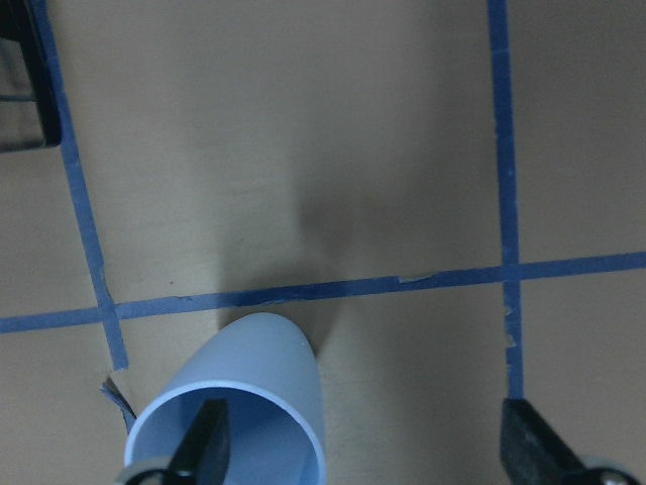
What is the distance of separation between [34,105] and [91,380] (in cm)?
16.6

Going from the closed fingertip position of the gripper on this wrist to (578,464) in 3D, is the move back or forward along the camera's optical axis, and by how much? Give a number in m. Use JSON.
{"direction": "back", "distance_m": 0.049}

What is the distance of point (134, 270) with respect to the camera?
0.277 metres

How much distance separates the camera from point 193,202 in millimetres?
267

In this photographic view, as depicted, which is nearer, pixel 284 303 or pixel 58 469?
pixel 284 303

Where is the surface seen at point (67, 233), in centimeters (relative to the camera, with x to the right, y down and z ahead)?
(-15.1, -0.6, 27.3)

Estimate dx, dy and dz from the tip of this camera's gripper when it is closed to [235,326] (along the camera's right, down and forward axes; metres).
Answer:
(-0.061, -0.013, 0.091)

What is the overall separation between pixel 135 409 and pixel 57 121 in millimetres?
179

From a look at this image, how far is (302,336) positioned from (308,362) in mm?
30

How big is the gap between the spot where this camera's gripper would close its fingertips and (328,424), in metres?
0.146

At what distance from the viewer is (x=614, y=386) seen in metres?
0.282

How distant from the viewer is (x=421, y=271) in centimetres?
27.1

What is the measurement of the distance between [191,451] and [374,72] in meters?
0.204

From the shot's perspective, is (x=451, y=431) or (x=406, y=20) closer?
(x=406, y=20)

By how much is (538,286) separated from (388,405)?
0.377 ft

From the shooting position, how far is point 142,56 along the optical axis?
0.250 metres

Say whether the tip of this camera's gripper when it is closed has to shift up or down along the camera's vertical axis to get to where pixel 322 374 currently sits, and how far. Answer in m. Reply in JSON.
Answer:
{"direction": "down", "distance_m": 0.022}

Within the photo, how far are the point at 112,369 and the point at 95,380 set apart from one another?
14 mm

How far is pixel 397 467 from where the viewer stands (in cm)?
29.9

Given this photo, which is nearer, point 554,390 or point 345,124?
point 345,124

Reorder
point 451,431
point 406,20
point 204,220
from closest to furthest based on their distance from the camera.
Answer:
1. point 406,20
2. point 204,220
3. point 451,431

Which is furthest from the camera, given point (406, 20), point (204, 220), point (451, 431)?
point (451, 431)

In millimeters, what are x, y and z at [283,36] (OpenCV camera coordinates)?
(-22, -109, 246)

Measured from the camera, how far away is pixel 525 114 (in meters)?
0.251

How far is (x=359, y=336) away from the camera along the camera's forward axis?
28.1 centimetres

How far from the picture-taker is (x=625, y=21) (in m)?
0.239

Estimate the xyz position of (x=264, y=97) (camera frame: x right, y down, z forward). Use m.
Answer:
(-0.033, -0.079, 0.253)
